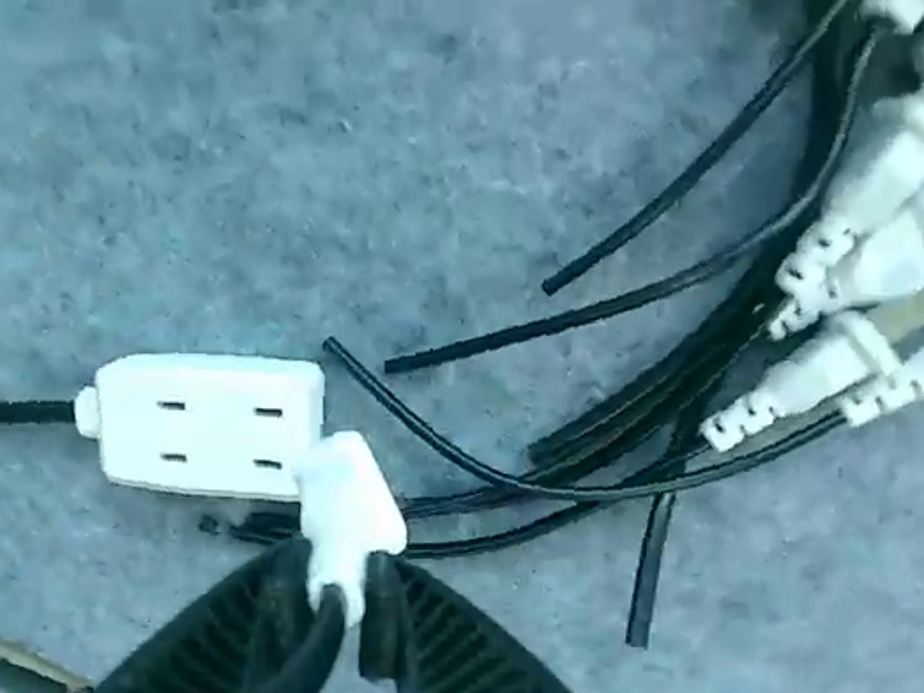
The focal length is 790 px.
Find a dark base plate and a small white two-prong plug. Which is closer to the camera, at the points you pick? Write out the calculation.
Dark base plate: pixel (2, 686), depth ~ 20.5 cm
Small white two-prong plug: pixel (345, 510), depth ~ 13.8 cm
Comparison: 13.8 < 20.5
Closer to the camera: small white two-prong plug
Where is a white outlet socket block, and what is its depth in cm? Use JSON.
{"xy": [209, 423], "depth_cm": 17.7}
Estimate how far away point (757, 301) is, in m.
0.17
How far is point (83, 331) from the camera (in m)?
0.19
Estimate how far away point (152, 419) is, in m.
0.18
